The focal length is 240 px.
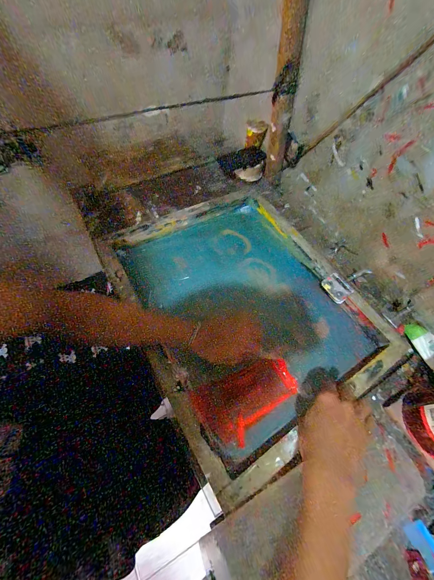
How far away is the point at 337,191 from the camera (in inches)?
25.19

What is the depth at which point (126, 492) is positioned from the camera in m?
0.39

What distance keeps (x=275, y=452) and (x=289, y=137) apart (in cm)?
76.1

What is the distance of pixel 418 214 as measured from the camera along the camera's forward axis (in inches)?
19.25

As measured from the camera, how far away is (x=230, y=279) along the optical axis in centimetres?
57.0

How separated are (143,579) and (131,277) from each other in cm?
95.3

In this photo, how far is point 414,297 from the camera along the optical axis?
1.788 ft

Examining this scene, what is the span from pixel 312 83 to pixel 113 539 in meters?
0.96

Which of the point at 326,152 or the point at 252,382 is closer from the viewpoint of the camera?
the point at 252,382

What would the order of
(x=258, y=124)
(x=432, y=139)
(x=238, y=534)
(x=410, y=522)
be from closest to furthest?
(x=238, y=534), (x=410, y=522), (x=432, y=139), (x=258, y=124)

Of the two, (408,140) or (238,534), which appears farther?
(408,140)

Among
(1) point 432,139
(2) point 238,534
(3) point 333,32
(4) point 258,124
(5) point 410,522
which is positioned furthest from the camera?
(4) point 258,124

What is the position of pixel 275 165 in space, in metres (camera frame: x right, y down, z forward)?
(0.179, -0.381, 0.746)

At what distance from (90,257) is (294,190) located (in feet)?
1.99

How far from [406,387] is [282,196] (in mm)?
583

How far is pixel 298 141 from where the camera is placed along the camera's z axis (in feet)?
2.23

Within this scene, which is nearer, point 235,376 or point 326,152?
point 235,376

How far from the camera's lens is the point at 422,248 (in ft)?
1.66

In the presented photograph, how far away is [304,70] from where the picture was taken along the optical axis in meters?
0.58

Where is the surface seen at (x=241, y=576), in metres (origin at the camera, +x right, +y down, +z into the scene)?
(0.026, 0.310, 0.265)

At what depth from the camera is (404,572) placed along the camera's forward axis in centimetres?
35.1

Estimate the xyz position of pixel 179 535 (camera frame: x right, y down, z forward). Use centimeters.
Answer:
(-12.6, 81.5, 81.3)

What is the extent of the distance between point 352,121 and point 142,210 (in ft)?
1.80
